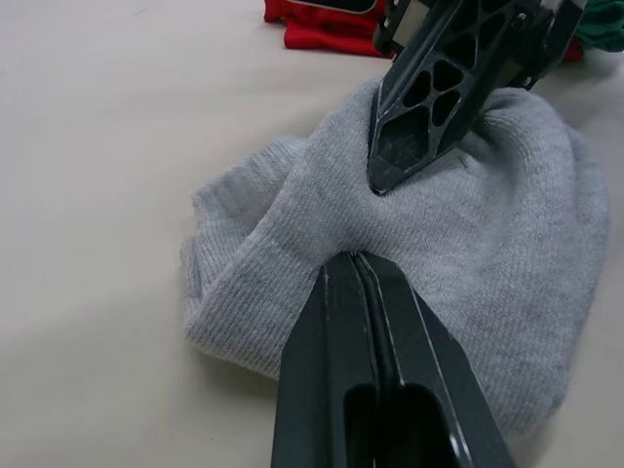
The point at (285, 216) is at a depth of 92 mm.
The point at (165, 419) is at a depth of 88 mm.
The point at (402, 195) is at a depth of 112 mm.
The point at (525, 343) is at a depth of 79 mm.
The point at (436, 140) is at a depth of 118 mm.
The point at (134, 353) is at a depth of 99 mm.
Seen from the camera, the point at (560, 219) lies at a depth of 98 mm.
